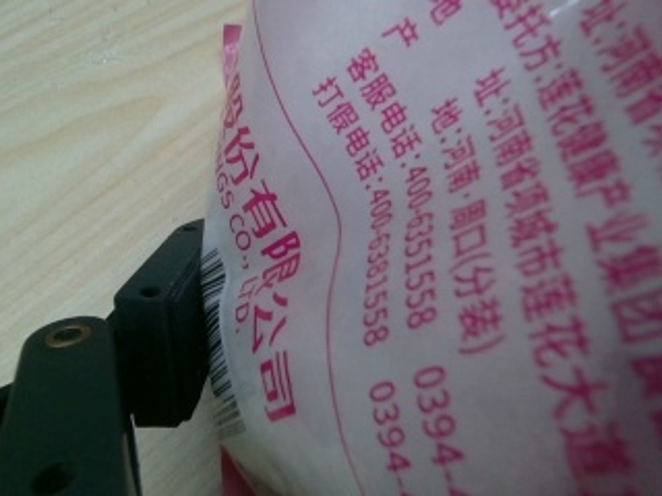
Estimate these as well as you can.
the depth at the spot at pixel (294, 184) in inches? -> 2.8 inches
Looking at this photo, what's the depth of the spot at pixel (137, 211) in inches? -> 4.7 inches
Could you estimate how far the spot at pixel (108, 42) is from the camera in inches? -> 5.9 inches
closer one? the spot at pixel (311, 73) / the spot at pixel (63, 54) -> The spot at pixel (311, 73)
For this image, determine the depth of the spot at pixel (96, 122). (Unit: inches) -> 5.3 inches
How far is the spot at pixel (96, 122) away from the spot at pixel (63, 54) in inches? -> 1.4 inches
